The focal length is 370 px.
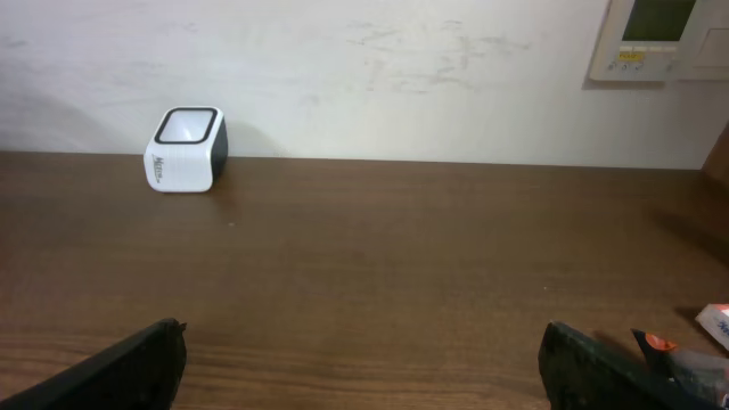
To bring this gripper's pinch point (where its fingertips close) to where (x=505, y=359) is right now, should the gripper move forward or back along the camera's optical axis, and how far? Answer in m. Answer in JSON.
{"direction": "forward", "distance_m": 0.193}

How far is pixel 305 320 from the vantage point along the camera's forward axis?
1.048ft

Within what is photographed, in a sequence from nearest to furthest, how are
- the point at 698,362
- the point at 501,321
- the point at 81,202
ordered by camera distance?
the point at 698,362, the point at 501,321, the point at 81,202

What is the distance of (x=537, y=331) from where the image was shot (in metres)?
0.312

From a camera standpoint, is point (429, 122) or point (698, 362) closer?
point (698, 362)

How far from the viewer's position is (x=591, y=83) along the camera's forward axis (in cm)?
56.0

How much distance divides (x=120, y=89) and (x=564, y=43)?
687 millimetres

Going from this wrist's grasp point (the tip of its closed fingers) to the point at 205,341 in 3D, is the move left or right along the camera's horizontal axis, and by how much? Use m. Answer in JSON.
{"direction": "left", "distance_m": 0.126}

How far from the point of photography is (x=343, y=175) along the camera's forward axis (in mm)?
571

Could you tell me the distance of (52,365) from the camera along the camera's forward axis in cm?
27.7

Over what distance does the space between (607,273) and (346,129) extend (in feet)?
1.348

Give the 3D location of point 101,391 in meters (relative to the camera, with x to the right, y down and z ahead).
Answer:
(-0.047, 0.034, 0.066)

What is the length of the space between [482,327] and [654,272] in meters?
0.216

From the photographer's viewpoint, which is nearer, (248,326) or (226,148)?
(248,326)

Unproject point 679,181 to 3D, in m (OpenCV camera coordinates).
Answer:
(0.500, -0.035, 0.575)

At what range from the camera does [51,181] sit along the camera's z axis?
0.540 meters

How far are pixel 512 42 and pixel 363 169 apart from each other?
288 mm

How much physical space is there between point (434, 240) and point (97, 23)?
0.579m

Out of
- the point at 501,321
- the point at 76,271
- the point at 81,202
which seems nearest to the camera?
the point at 501,321

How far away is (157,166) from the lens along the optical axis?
497 millimetres

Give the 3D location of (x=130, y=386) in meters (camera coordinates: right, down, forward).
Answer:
(-0.046, 0.037, 0.074)

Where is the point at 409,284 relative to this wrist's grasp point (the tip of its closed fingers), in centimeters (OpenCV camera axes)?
(4.7, 4.4, 26.7)

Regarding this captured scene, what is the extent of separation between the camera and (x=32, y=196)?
1.645ft

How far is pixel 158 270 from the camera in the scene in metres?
0.374

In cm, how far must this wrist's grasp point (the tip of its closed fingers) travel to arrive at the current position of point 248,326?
24.7

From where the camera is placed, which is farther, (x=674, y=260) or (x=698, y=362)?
(x=674, y=260)

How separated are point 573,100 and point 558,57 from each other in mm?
74
